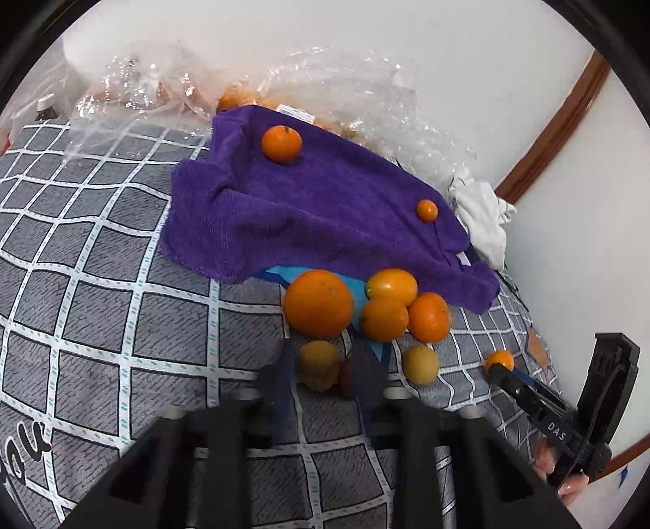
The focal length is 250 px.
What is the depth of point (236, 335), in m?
0.12
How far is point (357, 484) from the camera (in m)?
0.10
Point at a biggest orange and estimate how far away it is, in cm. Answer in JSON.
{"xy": [319, 304], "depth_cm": 13.1}
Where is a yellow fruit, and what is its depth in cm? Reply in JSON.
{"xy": [421, 364], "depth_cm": 15.0}
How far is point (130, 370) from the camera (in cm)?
8.3
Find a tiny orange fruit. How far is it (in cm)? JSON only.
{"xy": [280, 142], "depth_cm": 21.6}
